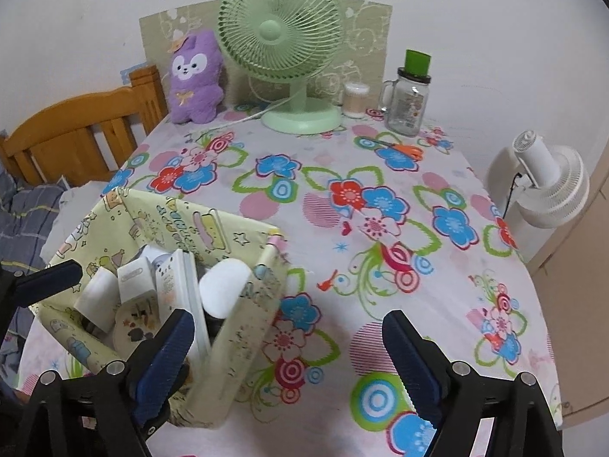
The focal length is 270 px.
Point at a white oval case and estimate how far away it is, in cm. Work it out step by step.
Position in the image: (223, 281)
Opposite edges: (206, 312), (235, 259)
Size in the image = sqrt((235 - 206)**2 + (312 - 259)**2) = 60 px
Physical size ~ 5.3 cm
Distance from the camera = focal length * physical size / size in the image = 270 * 5.3 / 60 = 23.9 cm
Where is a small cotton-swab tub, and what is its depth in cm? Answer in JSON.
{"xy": [354, 100], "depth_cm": 51.4}
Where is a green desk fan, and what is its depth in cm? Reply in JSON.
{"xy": [281, 37], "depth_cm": 31.2}
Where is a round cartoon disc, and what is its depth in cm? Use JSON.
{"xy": [137, 322], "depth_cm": 22.7}
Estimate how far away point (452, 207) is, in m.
0.355
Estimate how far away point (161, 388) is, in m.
0.074
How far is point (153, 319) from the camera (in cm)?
23.0
